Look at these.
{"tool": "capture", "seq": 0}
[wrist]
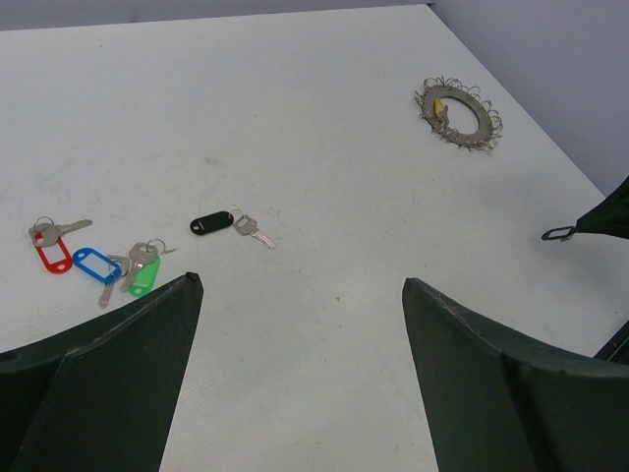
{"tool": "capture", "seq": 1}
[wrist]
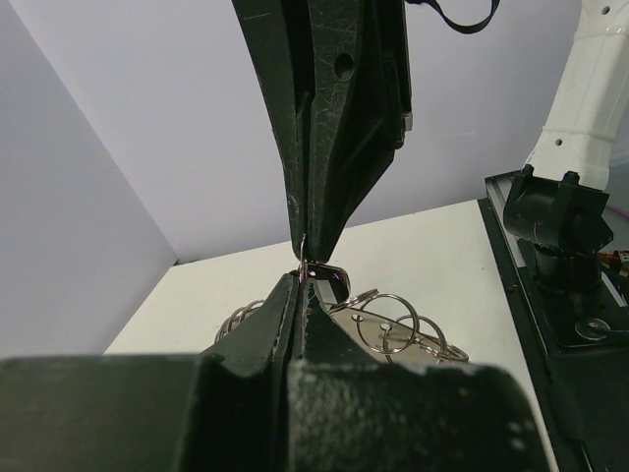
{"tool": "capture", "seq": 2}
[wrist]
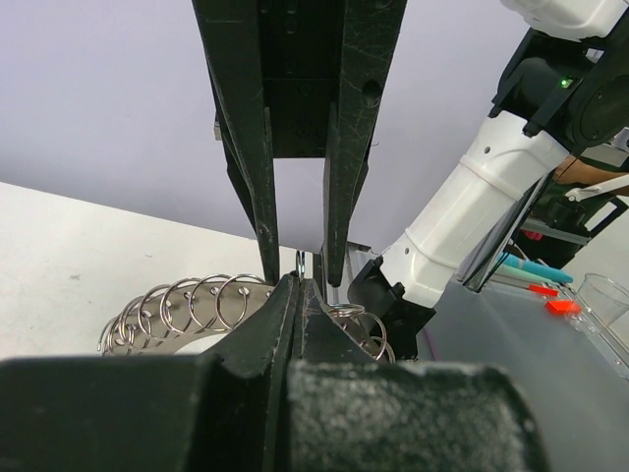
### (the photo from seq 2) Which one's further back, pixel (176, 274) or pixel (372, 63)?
Pixel (176, 274).

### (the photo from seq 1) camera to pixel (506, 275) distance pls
51.2 cm.

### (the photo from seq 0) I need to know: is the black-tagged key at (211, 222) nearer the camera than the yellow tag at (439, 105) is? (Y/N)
Y.

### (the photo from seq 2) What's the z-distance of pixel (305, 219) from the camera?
72.2 cm.

